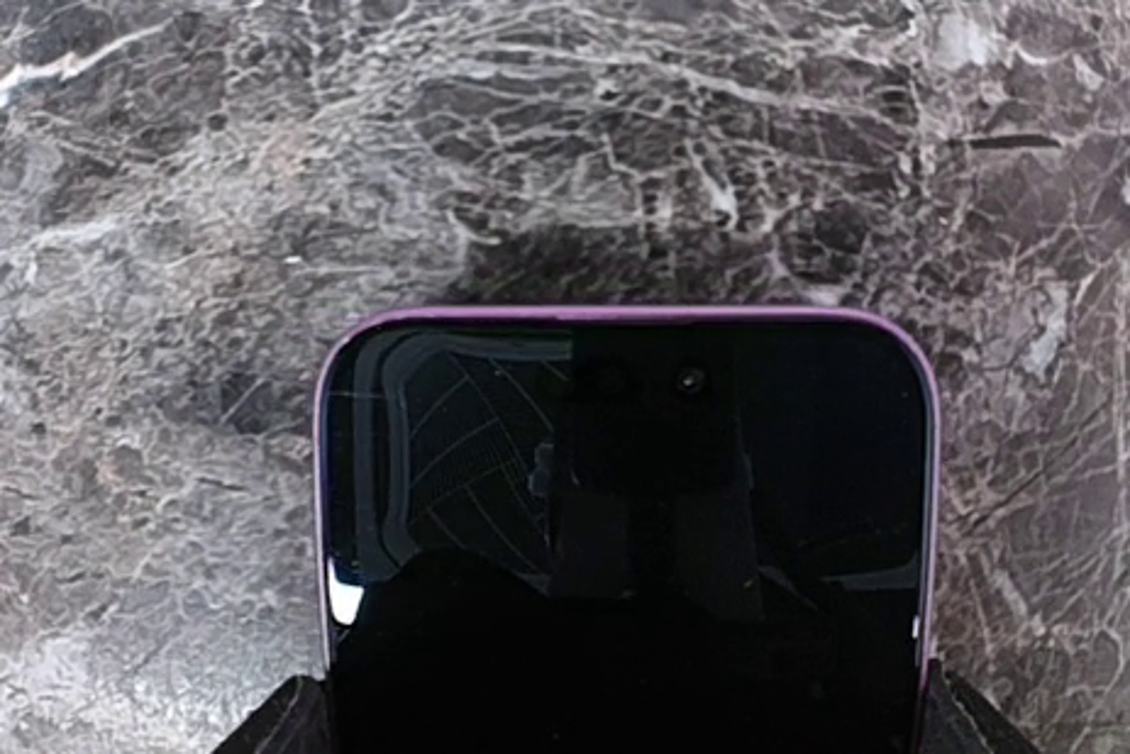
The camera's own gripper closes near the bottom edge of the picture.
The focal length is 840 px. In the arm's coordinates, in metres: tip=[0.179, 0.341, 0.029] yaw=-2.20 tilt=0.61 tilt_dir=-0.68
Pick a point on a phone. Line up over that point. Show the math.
Phone: pixel (628, 540)
Where the gripper would land: (622, 729)
Gap right in the picture: about 0.000 m
Gap up in the picture: about 0.025 m
Picture right, in the arm's axes = (cos(yaw), sin(yaw)) = (cos(-2.20), sin(-2.20)) = (-0.589, -0.808)
Picture up, in the arm's axes = (-sin(yaw), cos(yaw)) = (0.808, -0.589)
Move = gap right * picture right + gap up * picture up = 0.000 * (-0.589, -0.808) + 0.025 * (0.808, -0.589) = (0.020, -0.015) m
New position = tip + move = (0.179, 0.341) + (0.020, -0.015) = (0.199, 0.326) m
Distance to move = sqrt(0.020^2 + (-0.015)^2) = 0.025 m
Lined up before moving (within 0.02 m)? 0.025 >= 0.02, so no
